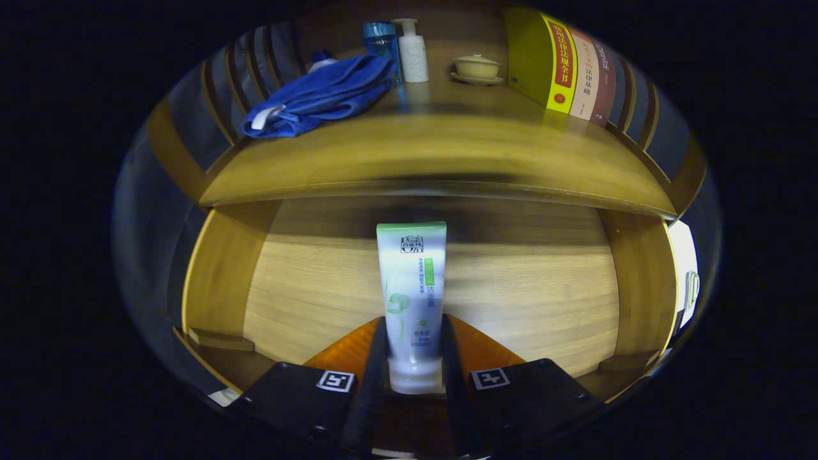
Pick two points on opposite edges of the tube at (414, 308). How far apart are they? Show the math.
Real size ≈ 3.3 cm
Endpoints: (385, 309), (442, 308)
Size in the image = √((442 − 385)² + (309 − 308)²) = 57 px
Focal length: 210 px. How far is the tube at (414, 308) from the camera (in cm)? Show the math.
Distance from the camera = focal length × real size ÷ size in the image = 210 × 3.3 ÷ 57 = 12.2 cm
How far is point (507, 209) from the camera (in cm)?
25.4
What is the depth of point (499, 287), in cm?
20.5
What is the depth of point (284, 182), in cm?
13.5
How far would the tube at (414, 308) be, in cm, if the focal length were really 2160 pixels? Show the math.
Distance from the camera = focal length × real size ÷ size in the image = 2160 × 3.3 ÷ 57 = 125.1 cm
